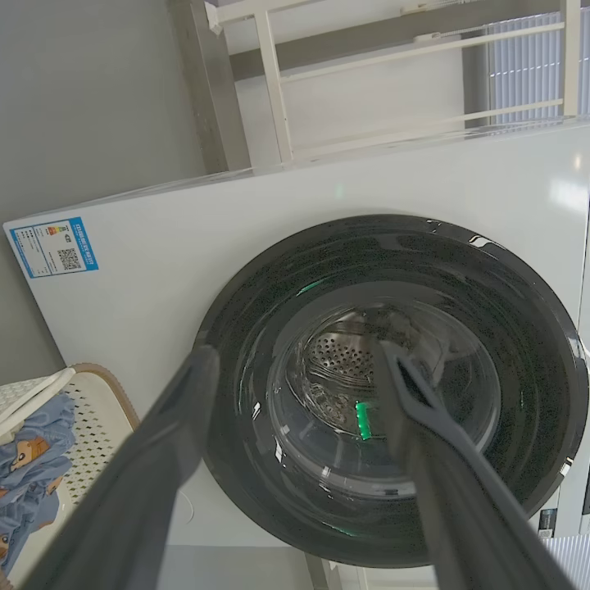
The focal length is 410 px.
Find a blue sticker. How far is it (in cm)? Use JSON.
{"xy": [55, 248], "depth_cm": 48.5}
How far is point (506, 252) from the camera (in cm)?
38.6
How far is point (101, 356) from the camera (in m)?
0.541
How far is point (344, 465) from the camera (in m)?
0.579
